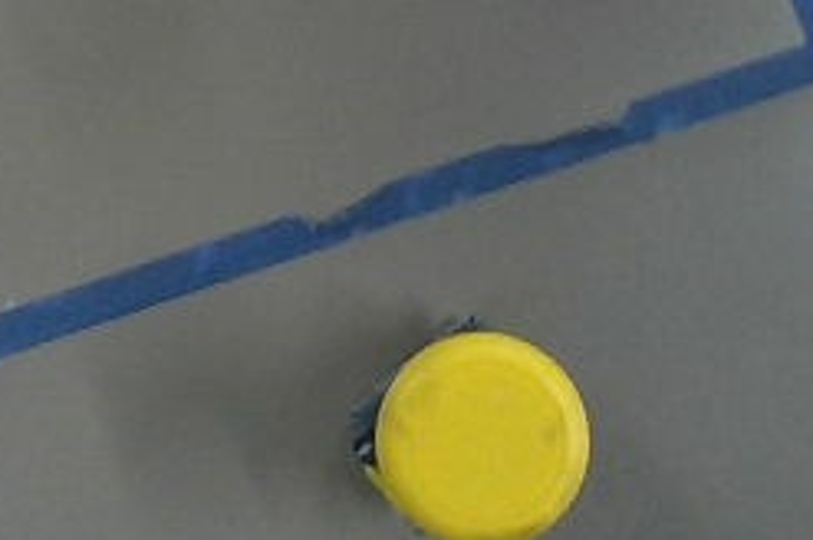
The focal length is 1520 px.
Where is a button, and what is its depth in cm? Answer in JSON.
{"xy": [482, 436], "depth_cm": 27.5}
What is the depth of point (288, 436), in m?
0.348
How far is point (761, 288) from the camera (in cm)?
35.9
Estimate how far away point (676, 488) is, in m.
0.351
